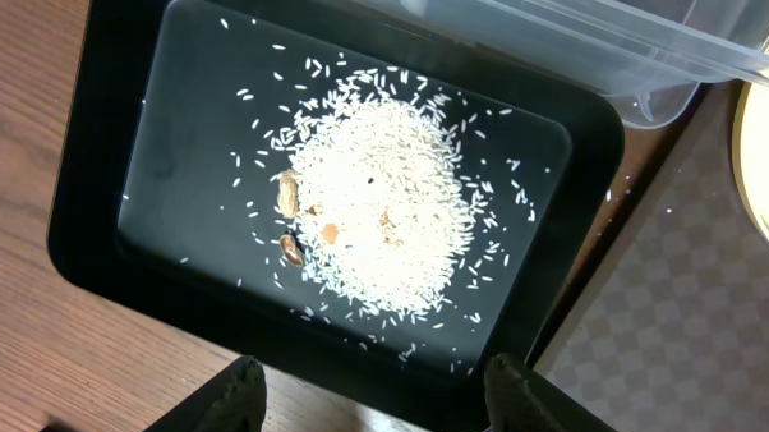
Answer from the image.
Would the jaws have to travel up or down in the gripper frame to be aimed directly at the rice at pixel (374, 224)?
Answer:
down
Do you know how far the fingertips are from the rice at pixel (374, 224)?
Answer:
about 15.4 cm
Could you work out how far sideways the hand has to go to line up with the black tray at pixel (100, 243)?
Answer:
left by 17.5 cm
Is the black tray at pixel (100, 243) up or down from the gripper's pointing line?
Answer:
down
